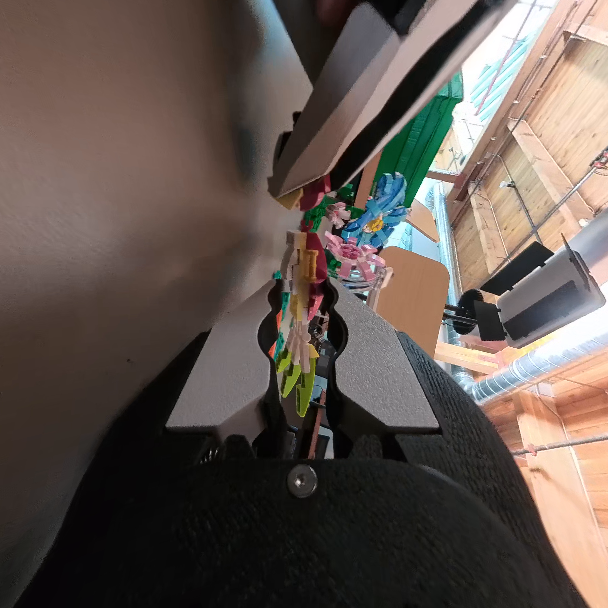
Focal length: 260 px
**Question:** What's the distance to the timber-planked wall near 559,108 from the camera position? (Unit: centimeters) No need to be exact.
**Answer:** 397

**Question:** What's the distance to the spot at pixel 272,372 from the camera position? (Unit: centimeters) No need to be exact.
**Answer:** 8

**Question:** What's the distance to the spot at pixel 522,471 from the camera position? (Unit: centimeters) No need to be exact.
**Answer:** 301

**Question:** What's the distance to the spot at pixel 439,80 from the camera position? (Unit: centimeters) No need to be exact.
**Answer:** 11

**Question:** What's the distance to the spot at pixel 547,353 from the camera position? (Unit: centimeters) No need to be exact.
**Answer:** 215

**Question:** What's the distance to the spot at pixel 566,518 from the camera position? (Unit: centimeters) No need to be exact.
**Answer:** 223

